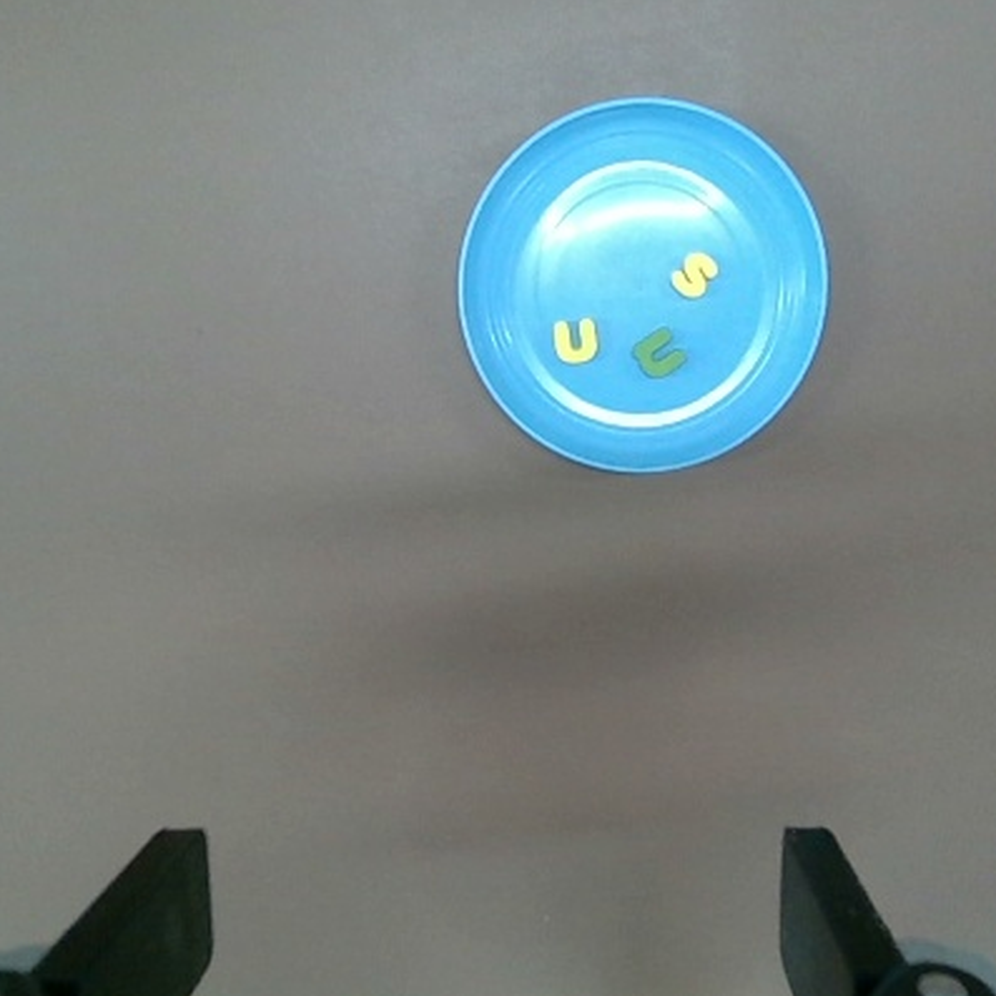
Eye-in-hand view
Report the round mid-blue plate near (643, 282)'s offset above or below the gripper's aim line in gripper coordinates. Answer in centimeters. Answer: up: 13.9 centimeters
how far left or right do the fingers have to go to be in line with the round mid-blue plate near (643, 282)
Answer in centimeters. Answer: right: 5.6 centimeters
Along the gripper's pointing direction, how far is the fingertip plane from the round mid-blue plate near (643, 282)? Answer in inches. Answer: 15.2 inches
